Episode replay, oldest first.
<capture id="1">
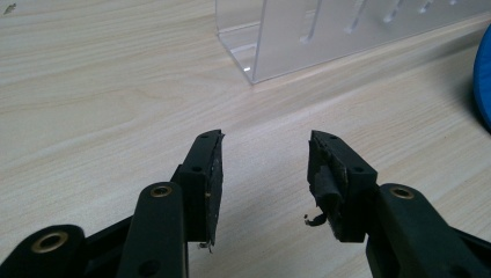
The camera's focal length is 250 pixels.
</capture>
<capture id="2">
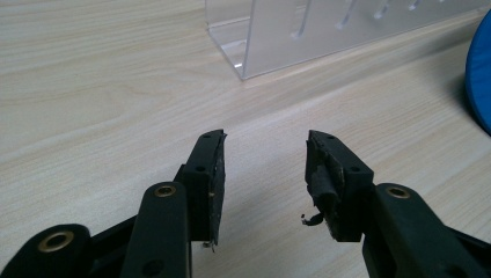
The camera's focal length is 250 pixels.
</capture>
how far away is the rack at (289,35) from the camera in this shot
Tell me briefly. I'd estimate 16.7 cm.
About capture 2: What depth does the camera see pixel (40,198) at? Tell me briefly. Roughly 12.7 cm.
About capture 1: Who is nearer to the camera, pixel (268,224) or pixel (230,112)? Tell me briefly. Pixel (268,224) is closest.
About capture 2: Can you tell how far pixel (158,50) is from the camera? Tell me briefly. About 19.4 cm from the camera.
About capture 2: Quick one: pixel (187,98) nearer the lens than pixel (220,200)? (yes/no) No.
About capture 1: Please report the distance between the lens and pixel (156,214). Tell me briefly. Its depth is about 6.0 cm.
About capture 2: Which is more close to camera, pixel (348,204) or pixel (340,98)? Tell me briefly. It looks like pixel (348,204) is nearer.
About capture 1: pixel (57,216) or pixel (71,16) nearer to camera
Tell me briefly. It looks like pixel (57,216) is nearer.
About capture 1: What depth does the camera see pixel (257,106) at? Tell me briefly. That's 17.8 cm.
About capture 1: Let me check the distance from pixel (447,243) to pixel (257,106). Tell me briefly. Roughly 13.9 cm.
